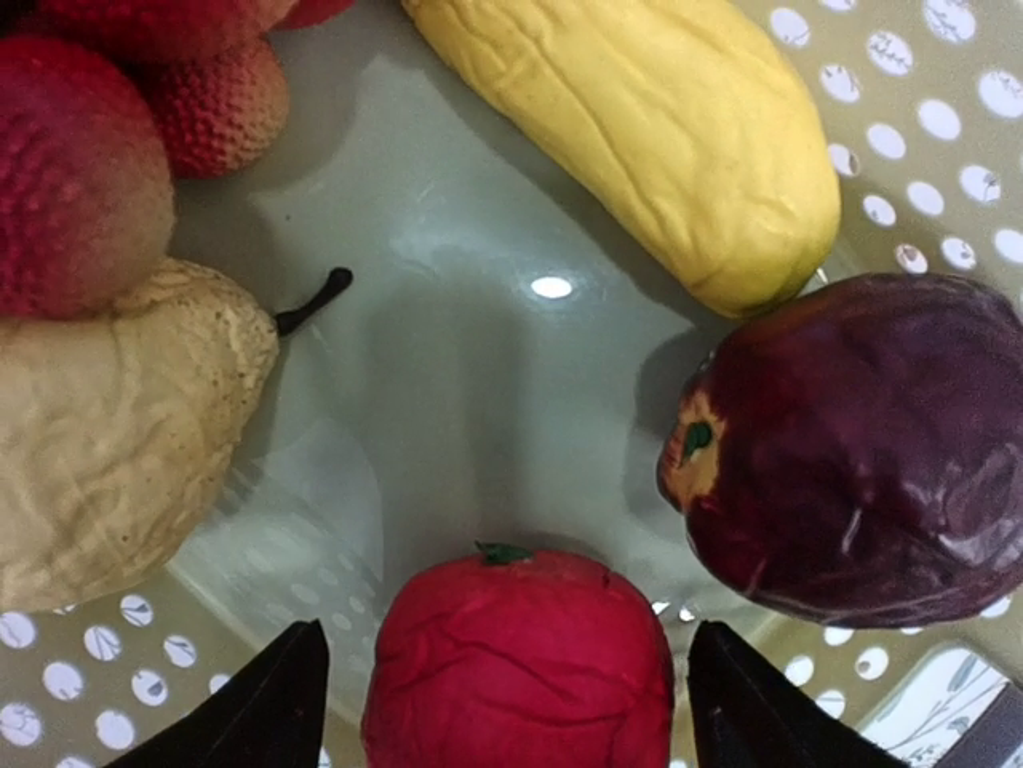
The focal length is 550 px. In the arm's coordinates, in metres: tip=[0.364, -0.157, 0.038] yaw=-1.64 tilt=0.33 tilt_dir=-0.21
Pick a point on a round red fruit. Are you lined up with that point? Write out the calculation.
Round red fruit: at (520, 663)
Going straight down, the gripper lands at: (508, 652)
Gap right in the image ≈ 0.001 m
Gap up in the image ≈ 0.011 m (as if seen from straight overhead; perspective puts the point's pixel below the landing spot)
Image right, in the arm's axes = (cos(yaw), sin(yaw)) = (cos(-1.64), sin(-1.64)) = (-0.069, -0.998)
Image up, in the arm's axes = (-sin(yaw), cos(yaw)) = (0.998, -0.069)
Move = gap right × image right + gap up × image up = 0.001 × (-0.069, -0.998) + 0.011 × (0.998, -0.069) = (0.011, -0.002) m
New position = tip + move = (0.364, -0.157) + (0.011, -0.002) = (0.375, -0.159) m
Distance to move = √(0.011² + (-0.002)²) = 0.011 m
Lined up (within 0.02 m)? 0.011 < 0.02, so yes
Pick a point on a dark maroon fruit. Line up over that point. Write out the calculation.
Dark maroon fruit: at (863, 450)
Going straight down, the gripper lands at: (508, 652)
Gap right in the image ≈ 0.050 m
Gap up in the image ≈ 0.045 m
Image right, in the arm's axes = (cos(yaw), sin(yaw)) = (cos(-1.64), sin(-1.64)) = (-0.069, -0.998)
Image up, in the arm's axes = (-sin(yaw), cos(yaw)) = (0.998, -0.069)
Move = gap right × image right + gap up × image up = 0.050 × (-0.069, -0.998) + 0.045 × (0.998, -0.069) = (0.041, -0.053) m
New position = tip + move = (0.364, -0.157) + (0.041, -0.053) = (0.405, -0.210) m
Distance to move = √(0.041² + (-0.053)²) = 0.067 m
Lined up before the move (within 0.02 m)? 0.067 ≥ 0.02, so no
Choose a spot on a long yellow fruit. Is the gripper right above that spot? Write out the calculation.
Long yellow fruit: at (640, 135)
Going straight down, the gripper lands at: (508, 652)
Gap right in the image ≈ 0.023 m
Gap up in the image ≈ 0.093 m
Image right, in the arm's axes = (cos(yaw), sin(yaw)) = (cos(-1.64), sin(-1.64)) = (-0.069, -0.998)
Image up, in the arm's axes = (-sin(yaw), cos(yaw)) = (0.998, -0.069)
Move = gap right × image right + gap up × image up = 0.023 × (-0.069, -0.998) + 0.093 × (0.998, -0.069) = (0.091, -0.029) m
New position = tip + move = (0.364, -0.157) + (0.091, -0.029) = (0.455, -0.186) m
Distance to move = √(0.091² + (-0.029)²) = 0.096 m
Lined up (within 0.02 m)? 0.096 ≥ 0.02, so no
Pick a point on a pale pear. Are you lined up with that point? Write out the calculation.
Pale pear: at (104, 434)
Going straight down, the gripper lands at: (508, 652)
Gap right in the image ≈ -0.059 m
Gap up in the image ≈ 0.047 m
Image right, in the arm's axes = (cos(yaw), sin(yaw)) = (cos(-1.64), sin(-1.64)) = (-0.069, -0.998)
Image up, in the arm's axes = (-sin(yaw), cos(yaw)) = (0.998, -0.069)
Move = gap right × image right + gap up × image up = -0.059 × (-0.069, -0.998) + 0.047 × (0.998, -0.069) = (0.051, 0.056) m
New position = tip + move = (0.364, -0.157) + (0.051, 0.056) = (0.415, -0.101) m
Distance to move = √(0.051² + 0.056²) = 0.076 m
Lined up (within 0.02 m)? 0.076 ≥ 0.02, so no
